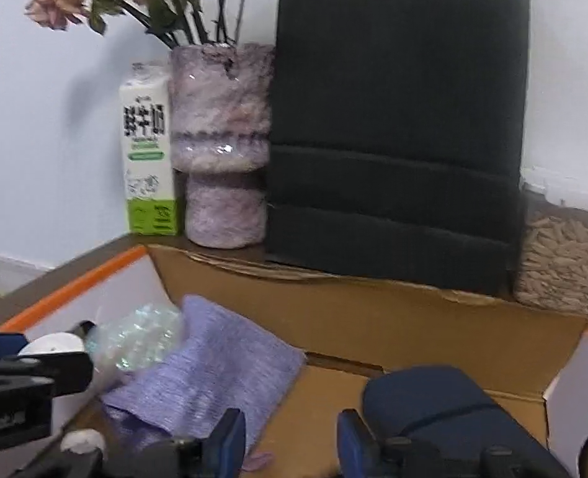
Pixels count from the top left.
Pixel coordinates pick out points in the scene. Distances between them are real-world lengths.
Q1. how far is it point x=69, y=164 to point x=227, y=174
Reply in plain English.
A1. Close to 43.9 centimetres.

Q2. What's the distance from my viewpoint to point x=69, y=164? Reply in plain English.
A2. About 79.0 centimetres.

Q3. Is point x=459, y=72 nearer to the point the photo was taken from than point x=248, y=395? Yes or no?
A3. no

